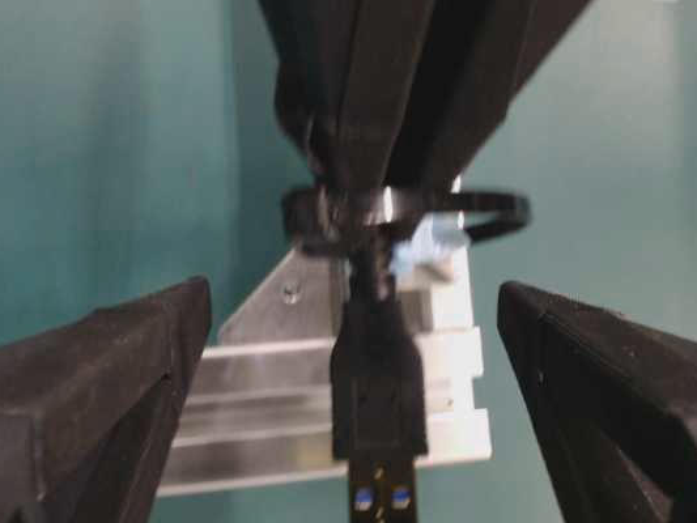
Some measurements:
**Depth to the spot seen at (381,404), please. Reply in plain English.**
Around 14.2 cm.

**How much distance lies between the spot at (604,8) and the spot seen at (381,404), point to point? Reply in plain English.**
It's about 15.9 cm.

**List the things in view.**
dark gripper parts, silvery metal piece, black part with a yellow-and-blue end, pale blue piece, teal surface

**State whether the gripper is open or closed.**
The gripper looks open, with its dark jaws spread apart.

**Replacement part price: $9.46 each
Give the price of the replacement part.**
$9.46 each

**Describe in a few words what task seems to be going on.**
Possibly handling or assembling a part

